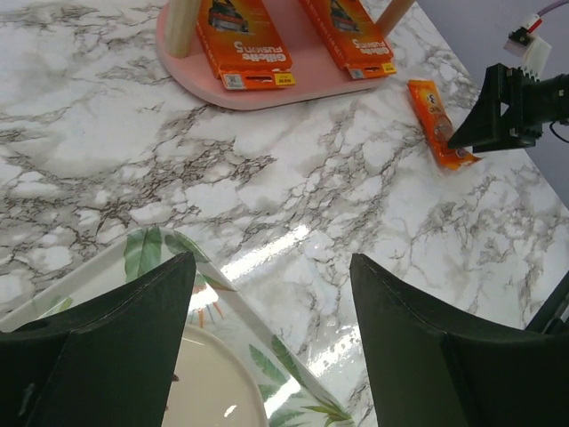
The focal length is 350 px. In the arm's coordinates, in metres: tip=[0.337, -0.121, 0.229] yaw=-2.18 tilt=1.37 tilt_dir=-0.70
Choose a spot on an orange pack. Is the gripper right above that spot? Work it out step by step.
Orange pack: pixel (245, 51)
Spot straight below the gripper: (196, 330)
Offset right in the picture: about 0.014 m
Offset up in the picture: about 0.316 m
Picture right, in the arm's axes = (cos(yaw), sin(yaw)) = (cos(-2.18), sin(-2.18)) = (-0.572, -0.820)
Picture up, in the arm's axes = (-sin(yaw), cos(yaw)) = (0.820, -0.572)
Move = offset right * picture right + offset up * picture up = 0.014 * (-0.572, -0.820) + 0.316 * (0.820, -0.572) = (0.251, -0.192) m
Target = tip + move = (0.337, -0.121) + (0.251, -0.192) = (0.588, -0.313) m
Distance to move = sqrt(0.251^2 + (-0.192)^2) = 0.316 m
Lined up (within 0.02 m)? 0.316 >= 0.02, so no
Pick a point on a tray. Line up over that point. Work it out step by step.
Tray: pixel (295, 399)
Spot straight below the gripper: (196, 330)
Offset right in the picture: about 0.104 m
Offset up in the picture: about -0.056 m
Picture right, in the arm's axes = (cos(yaw), sin(yaw)) = (cos(-2.18), sin(-2.18)) = (-0.572, -0.820)
Picture up, in the arm's axes = (-sin(yaw), cos(yaw)) = (0.820, -0.572)
Move = offset right * picture right + offset up * picture up = 0.104 * (-0.572, -0.820) + (-0.056) * (0.820, -0.572) = (-0.105, -0.053) m
Target = tip + move = (0.337, -0.121) + (-0.105, -0.053) = (0.232, -0.174) m
Distance to move = sqrt((-0.105)^2 + (-0.053)^2) = 0.118 m
Lined up to begin with (within 0.02 m)? 0.118 >= 0.02, so no
